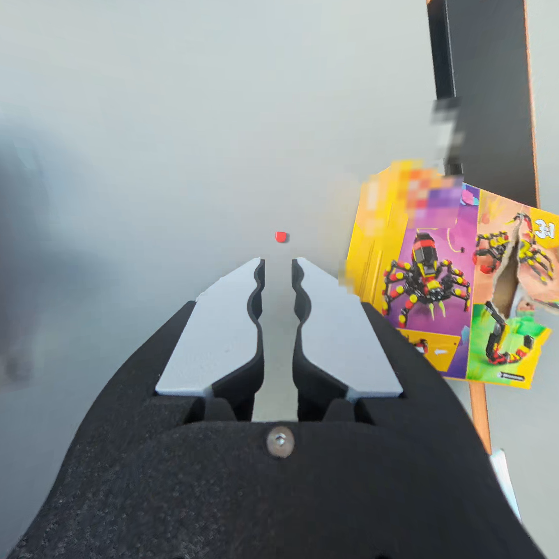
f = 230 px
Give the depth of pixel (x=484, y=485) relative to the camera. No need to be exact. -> 5 cm.
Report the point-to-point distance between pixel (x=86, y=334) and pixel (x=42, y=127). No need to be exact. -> 13 cm.
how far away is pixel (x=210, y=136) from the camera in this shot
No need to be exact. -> 17 cm.
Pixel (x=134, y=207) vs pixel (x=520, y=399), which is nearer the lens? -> Pixel (x=134, y=207).
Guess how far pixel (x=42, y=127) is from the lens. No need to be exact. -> 14 cm.
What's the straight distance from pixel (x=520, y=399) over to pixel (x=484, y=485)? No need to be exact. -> 32 cm.
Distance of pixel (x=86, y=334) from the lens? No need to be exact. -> 16 cm.
